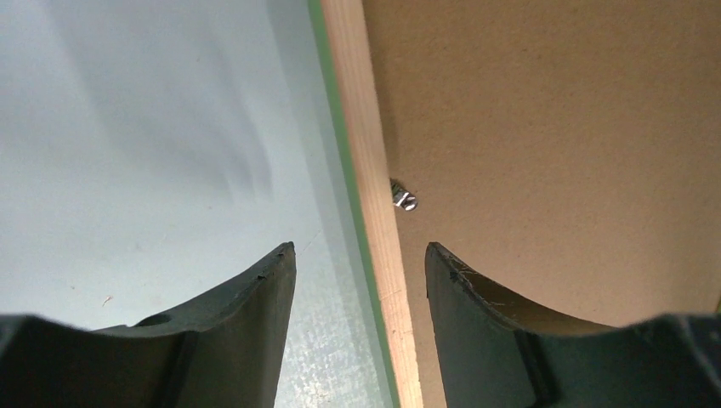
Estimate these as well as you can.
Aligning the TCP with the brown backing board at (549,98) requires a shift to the right.
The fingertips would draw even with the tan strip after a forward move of 5 cm.
